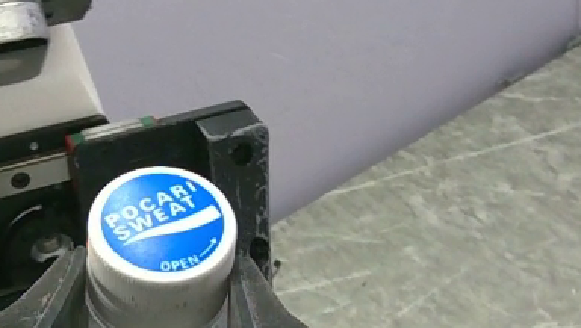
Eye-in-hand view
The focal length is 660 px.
Given the surface at (580,215) and the surface at (24,6), the farther one from the lens is the surface at (580,215).
The estimated depth of the surface at (279,315) from the camera is 105 millimeters.
The estimated depth of the surface at (382,236) from the camera is 696 millimeters.
In camera coordinates, the surface at (250,171) has a depth of 208 millimeters.
The z-distance from the camera to the surface at (277,21) is 675 millimeters.
Looking through the camera, the surface at (295,204) is about 781 millimeters away.
